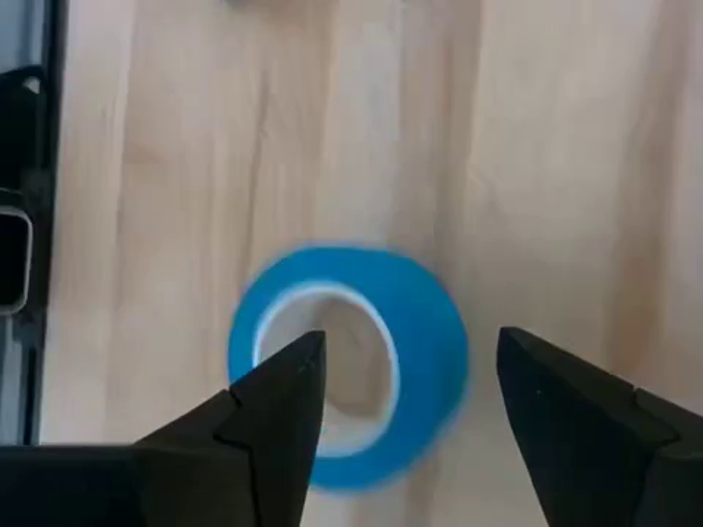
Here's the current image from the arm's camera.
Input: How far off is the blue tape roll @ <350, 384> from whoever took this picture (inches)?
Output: 5.5in
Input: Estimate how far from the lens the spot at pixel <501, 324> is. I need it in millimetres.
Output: 119mm
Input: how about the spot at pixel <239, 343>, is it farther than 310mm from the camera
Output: no
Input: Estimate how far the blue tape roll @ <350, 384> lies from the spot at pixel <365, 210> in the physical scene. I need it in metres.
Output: 0.051m
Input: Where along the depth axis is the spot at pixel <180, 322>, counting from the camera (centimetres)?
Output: 17.2cm
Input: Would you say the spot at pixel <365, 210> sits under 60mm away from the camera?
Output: no
